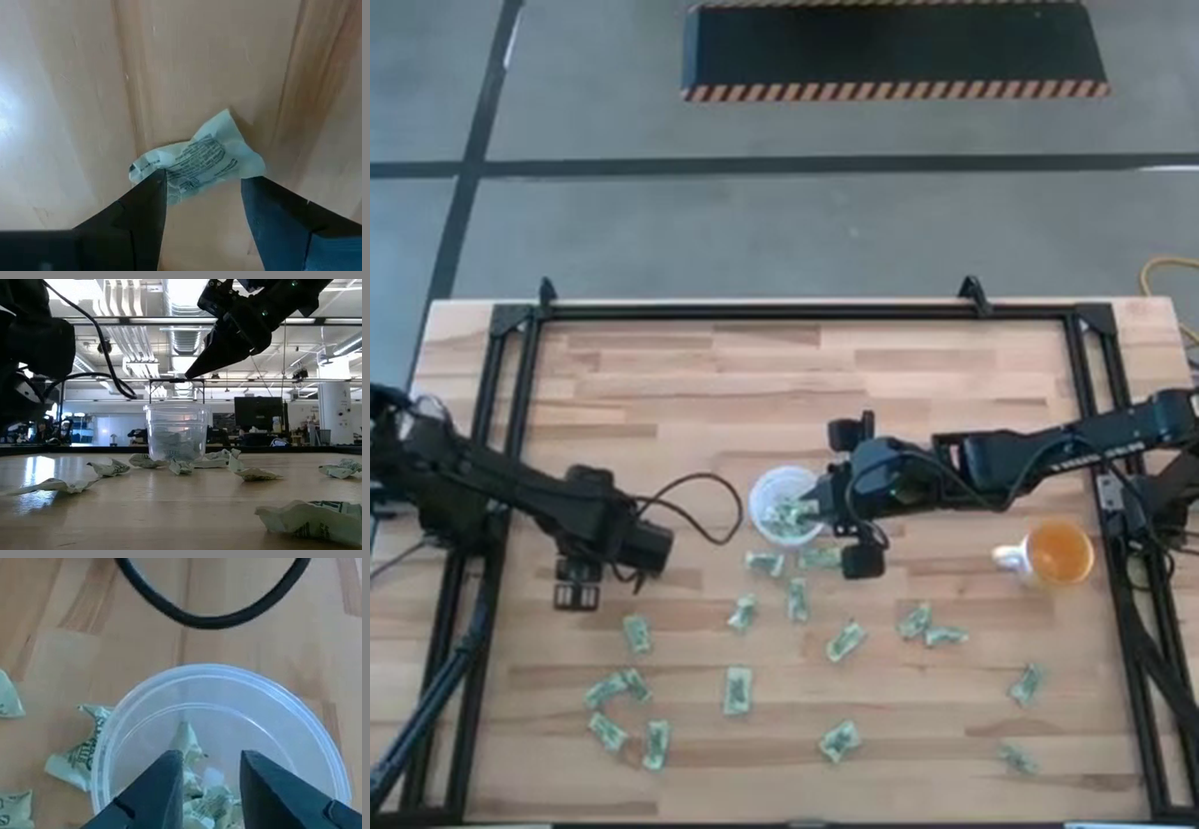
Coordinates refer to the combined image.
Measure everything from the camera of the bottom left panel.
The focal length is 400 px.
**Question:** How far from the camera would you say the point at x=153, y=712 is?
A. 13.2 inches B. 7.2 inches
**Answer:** B

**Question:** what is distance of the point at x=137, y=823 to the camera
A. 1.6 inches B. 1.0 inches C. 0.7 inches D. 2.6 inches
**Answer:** D

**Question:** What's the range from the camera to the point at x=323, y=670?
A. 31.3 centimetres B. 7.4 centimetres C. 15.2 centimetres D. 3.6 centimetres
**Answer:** A

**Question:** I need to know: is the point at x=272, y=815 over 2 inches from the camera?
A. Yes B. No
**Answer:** A

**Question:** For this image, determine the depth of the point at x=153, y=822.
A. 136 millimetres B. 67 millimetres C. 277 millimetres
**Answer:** B

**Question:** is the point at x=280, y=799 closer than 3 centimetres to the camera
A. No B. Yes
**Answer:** A

